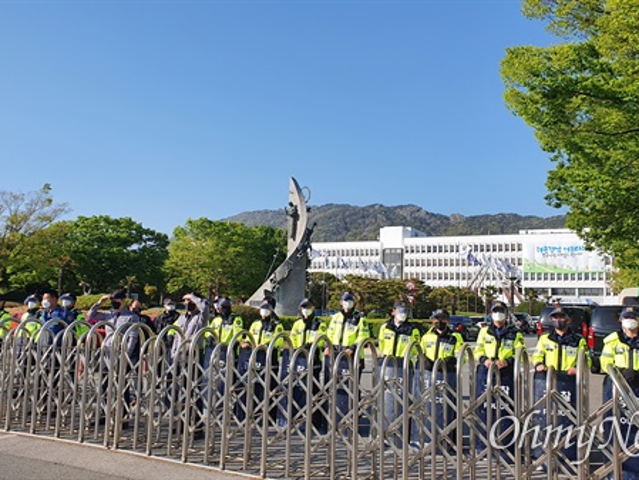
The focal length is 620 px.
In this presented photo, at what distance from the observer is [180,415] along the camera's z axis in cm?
670

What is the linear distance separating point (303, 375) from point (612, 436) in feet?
9.52

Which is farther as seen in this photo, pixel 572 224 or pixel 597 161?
pixel 572 224

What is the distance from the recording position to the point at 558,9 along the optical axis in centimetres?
1524

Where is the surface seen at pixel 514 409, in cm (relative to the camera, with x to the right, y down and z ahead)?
(172, 150, 549)

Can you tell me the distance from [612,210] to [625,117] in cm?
454

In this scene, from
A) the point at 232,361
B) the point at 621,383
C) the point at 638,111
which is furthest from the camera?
the point at 638,111

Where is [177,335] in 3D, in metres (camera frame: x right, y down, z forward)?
(-1.81, 1.21, 7.79)

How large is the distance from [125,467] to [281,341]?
282 cm

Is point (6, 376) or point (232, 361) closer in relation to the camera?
point (232, 361)

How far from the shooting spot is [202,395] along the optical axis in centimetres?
695

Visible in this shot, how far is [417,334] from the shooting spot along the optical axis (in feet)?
25.9

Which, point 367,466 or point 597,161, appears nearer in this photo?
point 367,466

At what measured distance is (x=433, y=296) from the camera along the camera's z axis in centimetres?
6908

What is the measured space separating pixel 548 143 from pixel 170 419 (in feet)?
39.5

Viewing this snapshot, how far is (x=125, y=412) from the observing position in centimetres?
822

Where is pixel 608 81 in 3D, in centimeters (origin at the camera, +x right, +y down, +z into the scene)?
(575, -315, 1244)

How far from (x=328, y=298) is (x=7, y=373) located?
62.0 meters

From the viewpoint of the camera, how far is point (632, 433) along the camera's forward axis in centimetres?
574

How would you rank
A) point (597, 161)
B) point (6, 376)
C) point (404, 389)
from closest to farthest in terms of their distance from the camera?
point (404, 389) < point (6, 376) < point (597, 161)

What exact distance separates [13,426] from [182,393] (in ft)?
8.76

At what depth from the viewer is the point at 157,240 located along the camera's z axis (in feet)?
207

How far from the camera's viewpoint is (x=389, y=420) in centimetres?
639
